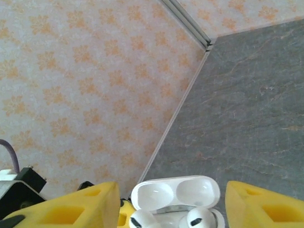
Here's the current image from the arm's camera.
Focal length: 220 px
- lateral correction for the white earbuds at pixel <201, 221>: Right.
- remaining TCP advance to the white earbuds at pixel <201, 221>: 0.02 m.
